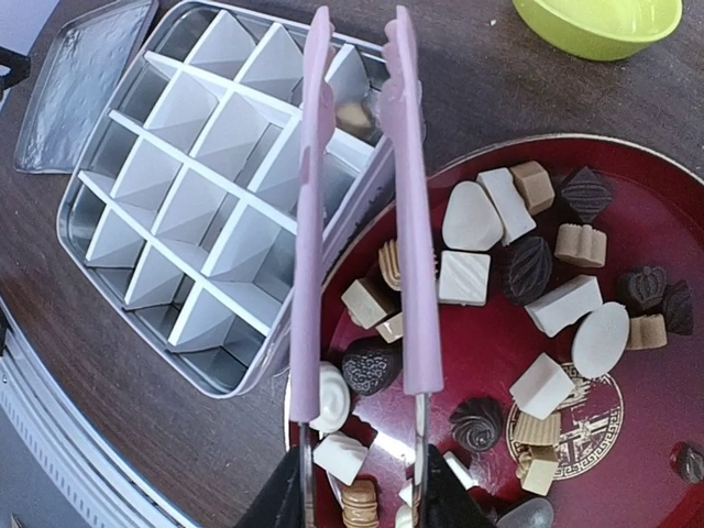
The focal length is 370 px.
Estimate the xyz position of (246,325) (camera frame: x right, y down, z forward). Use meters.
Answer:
(-0.065, 0.037, 0.210)

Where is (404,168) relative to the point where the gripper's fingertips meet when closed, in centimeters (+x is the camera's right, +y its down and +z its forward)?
(1.0, -7.7, -0.2)

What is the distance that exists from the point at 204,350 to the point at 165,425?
0.09 meters

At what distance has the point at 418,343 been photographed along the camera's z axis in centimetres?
7.6

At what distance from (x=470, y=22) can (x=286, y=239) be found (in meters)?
0.18

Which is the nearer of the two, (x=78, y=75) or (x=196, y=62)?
(x=196, y=62)

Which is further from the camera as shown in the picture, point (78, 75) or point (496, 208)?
point (78, 75)

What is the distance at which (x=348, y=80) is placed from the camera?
173mm

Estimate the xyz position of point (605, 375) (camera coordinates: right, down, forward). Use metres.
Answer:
(0.134, 0.062, 0.165)

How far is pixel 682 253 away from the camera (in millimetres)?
158

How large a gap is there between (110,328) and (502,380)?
0.907 ft

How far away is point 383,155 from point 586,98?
13.9cm

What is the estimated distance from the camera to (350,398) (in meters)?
0.20

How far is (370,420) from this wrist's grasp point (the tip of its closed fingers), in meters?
0.11

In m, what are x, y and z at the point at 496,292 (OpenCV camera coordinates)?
(0.072, 0.016, 0.183)

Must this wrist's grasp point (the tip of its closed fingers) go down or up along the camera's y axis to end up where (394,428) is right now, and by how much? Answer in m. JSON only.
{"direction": "down", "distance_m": 0.037}

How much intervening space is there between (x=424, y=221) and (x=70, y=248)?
0.23 meters

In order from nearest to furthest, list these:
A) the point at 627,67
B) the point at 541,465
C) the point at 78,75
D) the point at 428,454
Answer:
the point at 428,454, the point at 541,465, the point at 627,67, the point at 78,75

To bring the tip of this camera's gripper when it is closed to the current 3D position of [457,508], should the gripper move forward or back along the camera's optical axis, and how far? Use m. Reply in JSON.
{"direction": "back", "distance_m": 0.032}

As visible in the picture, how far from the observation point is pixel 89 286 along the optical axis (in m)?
0.25

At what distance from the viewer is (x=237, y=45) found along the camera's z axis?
0.20 m

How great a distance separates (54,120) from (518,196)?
431 mm

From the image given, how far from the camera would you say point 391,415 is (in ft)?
0.62

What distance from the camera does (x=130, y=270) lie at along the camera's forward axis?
217 mm

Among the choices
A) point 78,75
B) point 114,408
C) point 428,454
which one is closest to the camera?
point 428,454

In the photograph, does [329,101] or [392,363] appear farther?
[392,363]

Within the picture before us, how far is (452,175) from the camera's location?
17.3 centimetres
